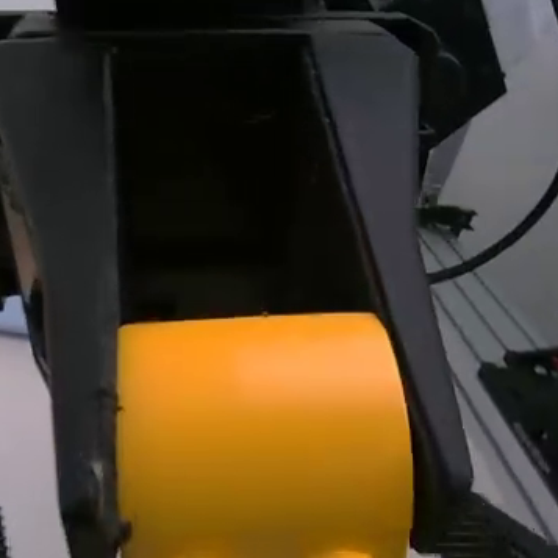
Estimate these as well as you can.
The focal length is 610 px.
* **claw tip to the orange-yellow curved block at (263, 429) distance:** 38 mm
